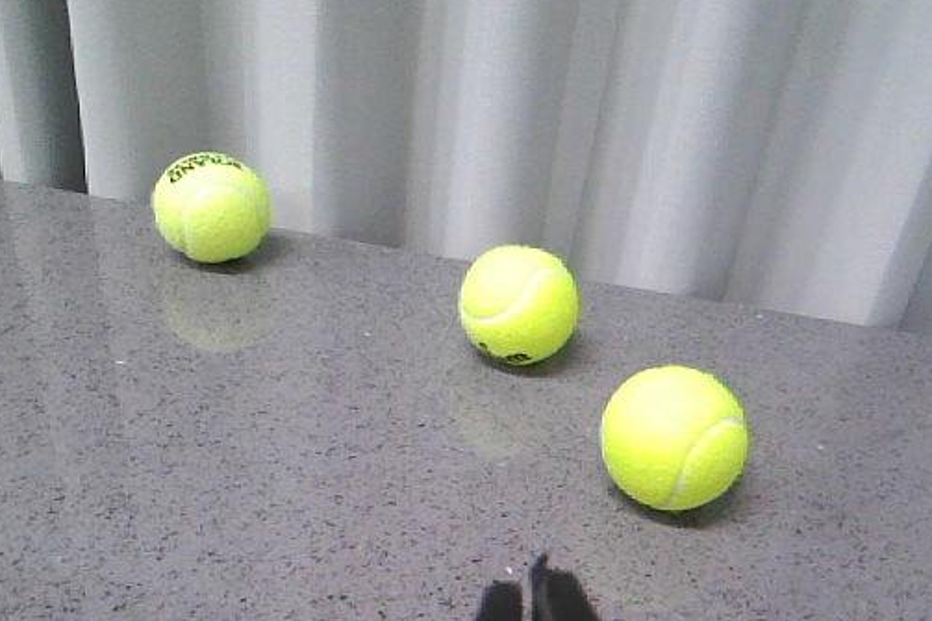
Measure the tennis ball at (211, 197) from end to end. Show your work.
True size ≈ 6.6 cm
Edges: (211, 152), (211, 262)
Apparent size = 262 − 152 = 110 px
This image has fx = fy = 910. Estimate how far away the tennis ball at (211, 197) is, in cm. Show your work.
Distance = focal length × true size / apparent size = 910 × 6.6 / 110 = 54.6 cm
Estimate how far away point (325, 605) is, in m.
0.35
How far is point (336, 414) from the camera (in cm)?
46.0
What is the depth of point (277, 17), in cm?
57.9
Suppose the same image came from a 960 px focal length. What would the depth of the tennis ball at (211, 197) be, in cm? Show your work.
Distance = focal length × true size / apparent size = 960 × 6.6 / 110 = 57.6 cm
